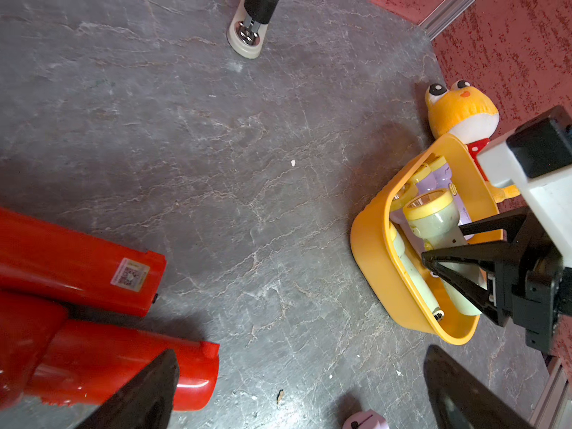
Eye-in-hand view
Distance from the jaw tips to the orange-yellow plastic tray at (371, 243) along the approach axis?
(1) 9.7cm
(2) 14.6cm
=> 2
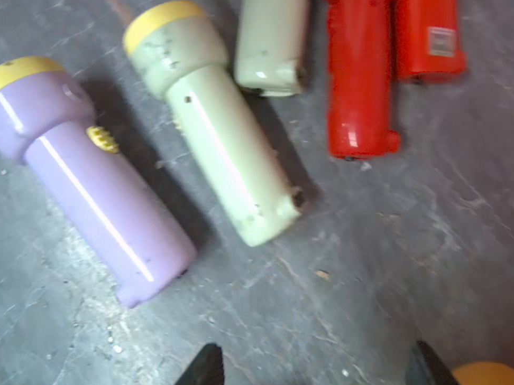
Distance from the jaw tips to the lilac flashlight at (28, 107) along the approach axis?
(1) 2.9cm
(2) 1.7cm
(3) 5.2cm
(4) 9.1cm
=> 4
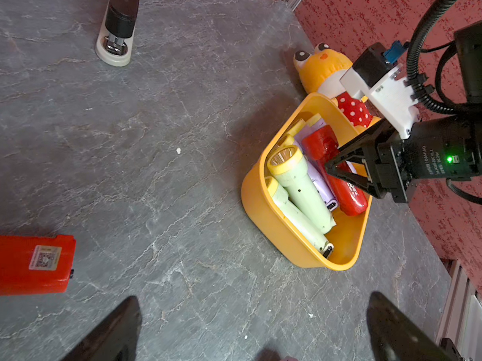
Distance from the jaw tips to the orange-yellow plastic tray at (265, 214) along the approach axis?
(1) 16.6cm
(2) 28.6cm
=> 1
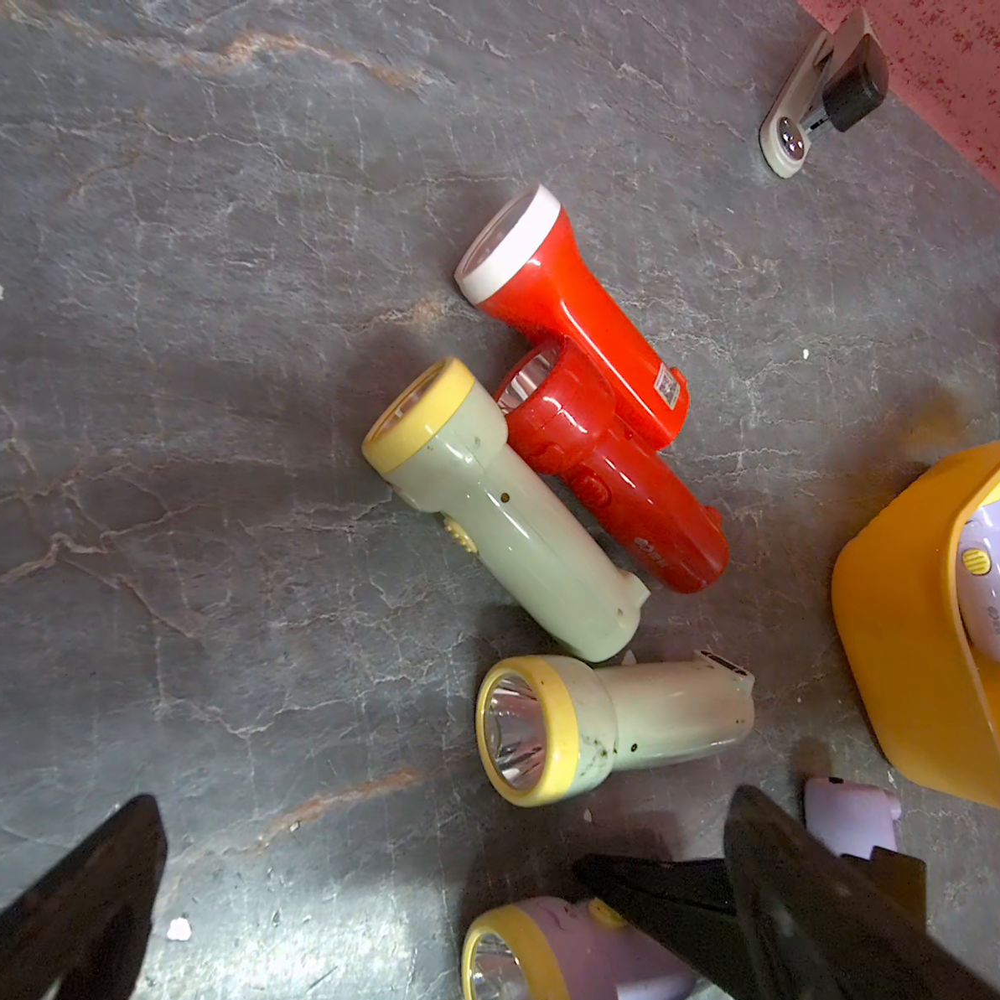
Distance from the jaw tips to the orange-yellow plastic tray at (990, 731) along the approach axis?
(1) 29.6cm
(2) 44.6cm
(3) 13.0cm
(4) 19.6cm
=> 3
